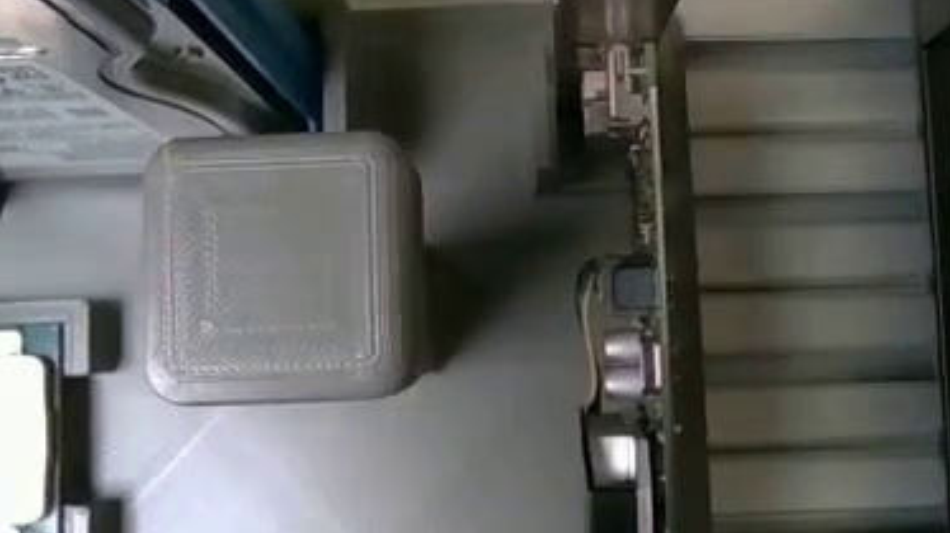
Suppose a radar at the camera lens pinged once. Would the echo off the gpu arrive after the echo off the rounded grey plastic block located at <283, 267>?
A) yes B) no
A)
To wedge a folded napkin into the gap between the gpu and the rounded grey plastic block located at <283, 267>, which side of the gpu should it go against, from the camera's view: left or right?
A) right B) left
B)
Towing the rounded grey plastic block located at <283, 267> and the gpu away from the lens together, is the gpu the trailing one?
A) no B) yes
A)
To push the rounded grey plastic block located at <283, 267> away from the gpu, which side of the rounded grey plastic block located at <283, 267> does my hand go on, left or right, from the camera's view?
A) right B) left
A)
